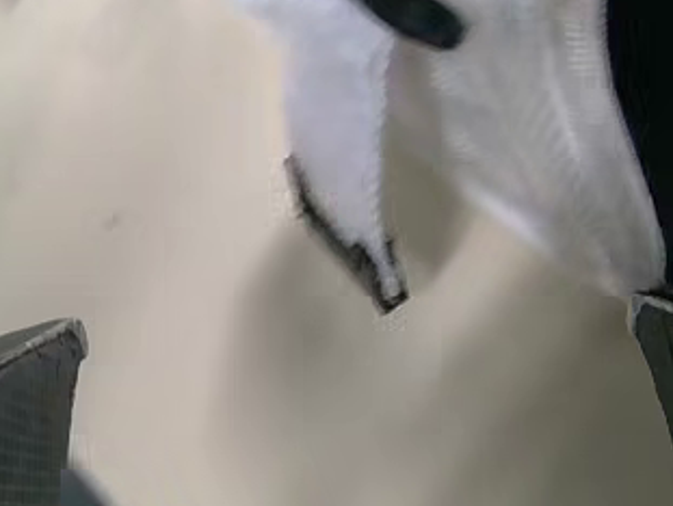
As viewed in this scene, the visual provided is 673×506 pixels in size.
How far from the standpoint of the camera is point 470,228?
144 millimetres

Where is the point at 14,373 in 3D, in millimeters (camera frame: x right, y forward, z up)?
(-32, 82, -12)

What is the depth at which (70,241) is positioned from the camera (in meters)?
0.204

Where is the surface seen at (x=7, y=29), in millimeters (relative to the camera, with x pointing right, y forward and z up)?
(-94, 240, 64)

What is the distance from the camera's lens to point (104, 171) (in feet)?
0.673

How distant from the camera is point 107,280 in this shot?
0.194 metres

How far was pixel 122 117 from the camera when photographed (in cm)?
20.8

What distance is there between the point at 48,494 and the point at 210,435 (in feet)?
0.233

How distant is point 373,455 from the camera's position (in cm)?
14.5

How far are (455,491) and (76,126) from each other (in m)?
0.137

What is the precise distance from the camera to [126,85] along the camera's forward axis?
0.692ft

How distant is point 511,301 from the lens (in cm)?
13.6

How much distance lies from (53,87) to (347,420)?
13.0 centimetres

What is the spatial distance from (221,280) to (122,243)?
0.108 feet

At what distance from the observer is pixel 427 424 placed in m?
0.141

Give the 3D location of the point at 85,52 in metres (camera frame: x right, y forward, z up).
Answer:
(-0.066, 0.222, 0.053)

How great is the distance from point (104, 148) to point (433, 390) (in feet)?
0.361
